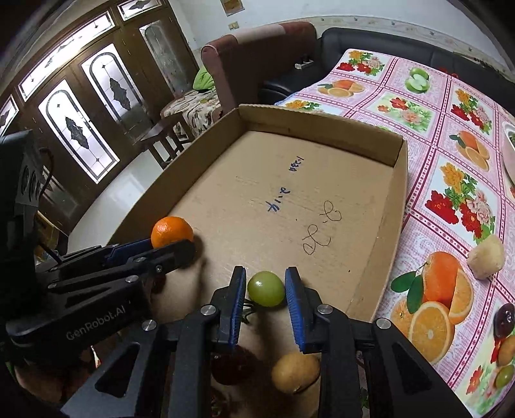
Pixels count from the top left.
the green grape at [265, 288] grip opening: 0.024 meters
camera depth of the dark red fruit at [231, 369]: 0.090 meters
which nearer the pale peeled fruit at [295, 370] vs the green grape at [265, 288]: the pale peeled fruit
